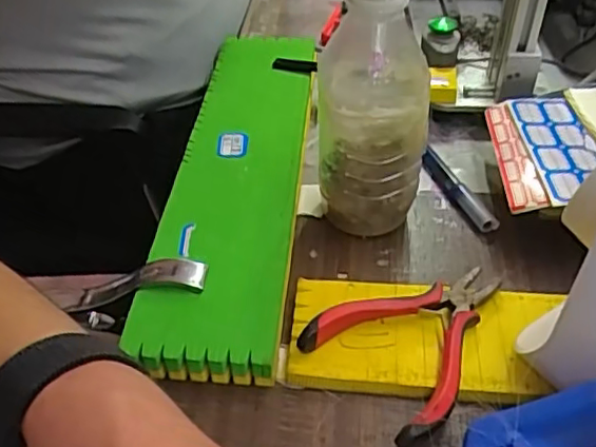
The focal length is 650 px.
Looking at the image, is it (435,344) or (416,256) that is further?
(416,256)

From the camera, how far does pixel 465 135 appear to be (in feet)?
1.643

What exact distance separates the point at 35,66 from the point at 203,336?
428 mm

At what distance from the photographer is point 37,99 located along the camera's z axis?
2.118ft

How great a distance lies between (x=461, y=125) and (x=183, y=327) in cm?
27.7

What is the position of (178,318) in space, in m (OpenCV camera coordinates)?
(-0.064, 0.051, 0.347)

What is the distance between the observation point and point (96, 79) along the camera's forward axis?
0.644m

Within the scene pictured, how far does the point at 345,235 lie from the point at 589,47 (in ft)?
0.974

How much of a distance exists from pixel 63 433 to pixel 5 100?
0.561 meters

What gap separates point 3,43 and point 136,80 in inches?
5.27

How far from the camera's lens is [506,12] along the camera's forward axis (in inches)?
17.61

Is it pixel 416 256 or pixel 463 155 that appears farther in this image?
pixel 463 155

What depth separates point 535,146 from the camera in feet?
1.361

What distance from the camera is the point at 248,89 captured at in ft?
1.655

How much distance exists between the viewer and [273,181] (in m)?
0.424

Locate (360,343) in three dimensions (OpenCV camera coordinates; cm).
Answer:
(3.3, 6.3, 34.4)

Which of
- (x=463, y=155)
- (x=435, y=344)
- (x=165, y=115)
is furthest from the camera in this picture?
(x=165, y=115)

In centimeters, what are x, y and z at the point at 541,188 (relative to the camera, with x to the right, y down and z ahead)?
(14.8, -2.2, 39.9)

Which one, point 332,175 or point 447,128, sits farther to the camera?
point 447,128

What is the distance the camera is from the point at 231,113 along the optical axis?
482 millimetres

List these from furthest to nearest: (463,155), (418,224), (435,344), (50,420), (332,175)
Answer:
(463,155) > (418,224) > (332,175) > (435,344) > (50,420)

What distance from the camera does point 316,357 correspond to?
33.4 centimetres

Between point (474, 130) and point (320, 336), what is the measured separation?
0.797ft
